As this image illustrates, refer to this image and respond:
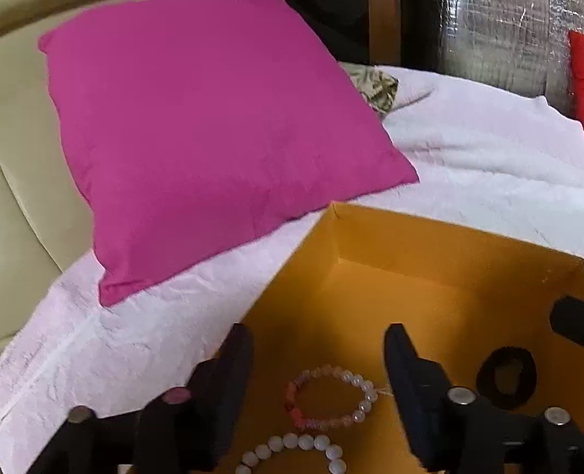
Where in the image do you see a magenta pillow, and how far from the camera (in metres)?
(205, 133), 0.299 metres

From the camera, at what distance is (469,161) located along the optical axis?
0.443 metres

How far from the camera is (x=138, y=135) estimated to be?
0.277 meters

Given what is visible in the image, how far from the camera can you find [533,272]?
7.78 inches

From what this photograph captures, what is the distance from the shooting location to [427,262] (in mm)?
248

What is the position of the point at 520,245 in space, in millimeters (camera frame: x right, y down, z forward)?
(157, 5, 194)

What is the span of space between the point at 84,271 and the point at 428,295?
0.340 meters

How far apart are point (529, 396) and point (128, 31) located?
19.46 inches

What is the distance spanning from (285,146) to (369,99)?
0.202 metres

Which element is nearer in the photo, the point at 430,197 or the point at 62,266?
the point at 62,266

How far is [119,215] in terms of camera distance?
0.891ft

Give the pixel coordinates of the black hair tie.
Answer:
[506,377]

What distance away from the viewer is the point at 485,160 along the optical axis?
43.5 centimetres

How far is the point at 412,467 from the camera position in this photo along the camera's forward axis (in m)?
0.149

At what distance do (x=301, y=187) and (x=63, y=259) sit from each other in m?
0.277

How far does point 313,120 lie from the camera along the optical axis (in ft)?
1.149

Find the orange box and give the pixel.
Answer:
(425, 254)

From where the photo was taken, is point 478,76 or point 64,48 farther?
point 478,76

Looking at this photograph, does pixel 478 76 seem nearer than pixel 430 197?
No

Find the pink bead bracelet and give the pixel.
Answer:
[332,397]

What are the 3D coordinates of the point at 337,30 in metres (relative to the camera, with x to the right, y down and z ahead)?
(0.109, -0.534, 0.749)
